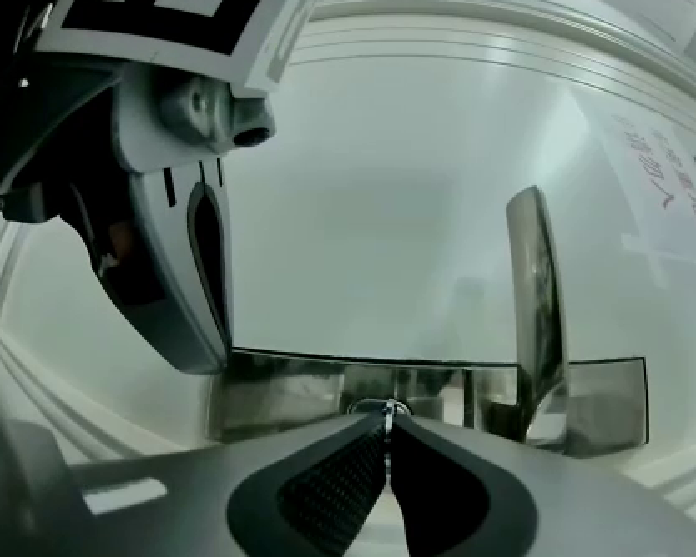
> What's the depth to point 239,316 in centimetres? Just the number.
19.7
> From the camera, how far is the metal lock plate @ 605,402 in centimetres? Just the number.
10.6
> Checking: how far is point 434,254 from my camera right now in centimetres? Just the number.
18.2
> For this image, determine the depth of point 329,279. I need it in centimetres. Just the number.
19.3
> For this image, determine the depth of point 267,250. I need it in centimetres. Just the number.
21.5
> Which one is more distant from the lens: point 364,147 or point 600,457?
point 364,147
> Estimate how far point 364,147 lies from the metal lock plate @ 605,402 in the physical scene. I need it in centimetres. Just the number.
30.4
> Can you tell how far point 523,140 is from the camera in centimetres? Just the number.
20.8
